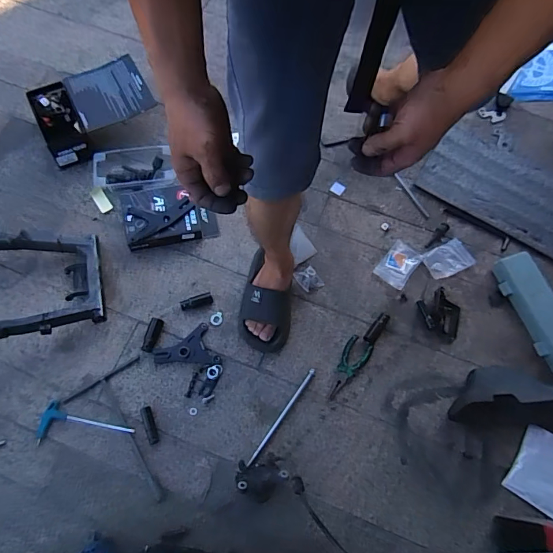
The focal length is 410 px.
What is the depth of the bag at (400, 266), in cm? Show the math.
Edge pixels: (409, 246), (385, 283)
Real size across the line of sight ≈ 10.9 cm
Size in pixels = √((409 − 385)² + (283 − 246)²) = 44 px
Distance = focal length × real size ÷ size in pixels = 410 × 10.9 ÷ 44 = 101.6 cm
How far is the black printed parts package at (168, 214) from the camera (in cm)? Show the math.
Edge pixels: (123, 230), (215, 214)
Real size across the line of sight ≈ 22.9 cm
Size in pixels = √((215 − 123)² + (230 − 214)²) = 93 px
Distance = focal length × real size ÷ size in pixels = 410 × 22.9 ÷ 93 = 101.0 cm
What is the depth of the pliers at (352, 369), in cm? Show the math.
Edge pixels: (363, 341), (330, 400)
Real size across the line of sight ≈ 15.1 cm
Size in pixels = √((363 − 330)² + (400 − 341)²) = 68 px
Distance = focal length × real size ÷ size in pixels = 410 × 15.1 ÷ 68 = 91.0 cm
